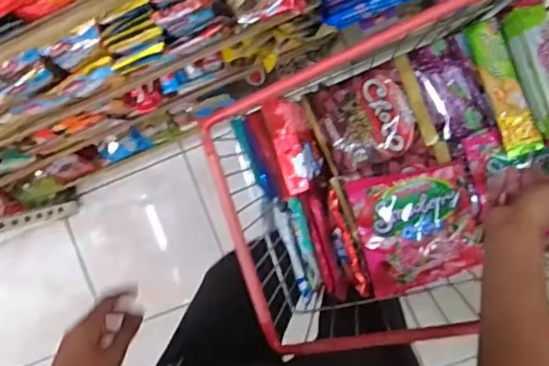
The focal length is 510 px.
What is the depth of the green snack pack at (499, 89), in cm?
74.1
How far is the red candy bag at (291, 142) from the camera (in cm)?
72.8
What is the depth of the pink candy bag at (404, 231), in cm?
72.4
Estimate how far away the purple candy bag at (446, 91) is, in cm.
76.2
